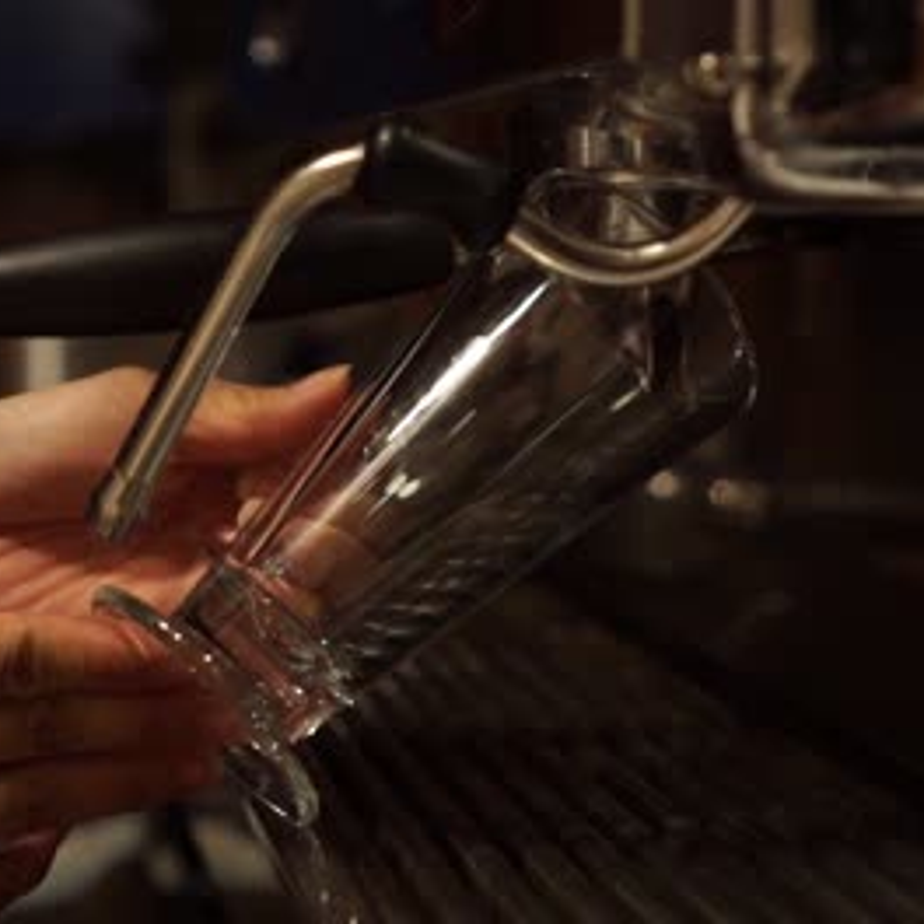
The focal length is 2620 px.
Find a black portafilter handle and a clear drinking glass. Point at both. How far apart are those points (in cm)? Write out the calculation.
Black portafilter handle: pixel (204, 250), depth ≈ 58.2 cm
Clear drinking glass: pixel (449, 491), depth ≈ 56.7 cm
Offset across the image ≈ 7.7 cm
Depth offset = 58.2 - 56.7 = 1.5 cm
Total distance = √(offset across the image² + depth offset²) = √(7.7² + 1.5²) = 7.8 cm
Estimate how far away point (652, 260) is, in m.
0.506
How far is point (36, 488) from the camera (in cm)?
70.2
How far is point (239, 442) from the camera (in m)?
0.678
